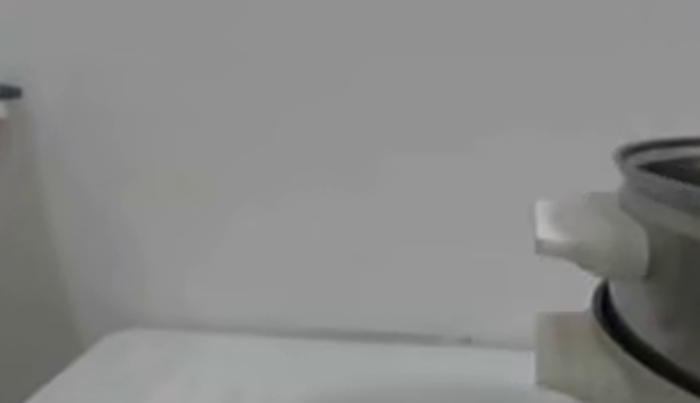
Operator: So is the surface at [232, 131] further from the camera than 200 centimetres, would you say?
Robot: No.
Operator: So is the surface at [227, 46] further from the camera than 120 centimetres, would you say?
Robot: No.
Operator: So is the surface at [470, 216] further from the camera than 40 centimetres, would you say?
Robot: Yes.
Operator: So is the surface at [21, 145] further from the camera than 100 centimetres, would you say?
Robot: No.
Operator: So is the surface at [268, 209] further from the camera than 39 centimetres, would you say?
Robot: Yes.
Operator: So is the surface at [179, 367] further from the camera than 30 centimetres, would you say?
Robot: Yes.
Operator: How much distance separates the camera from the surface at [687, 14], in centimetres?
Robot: 62.3 centimetres.
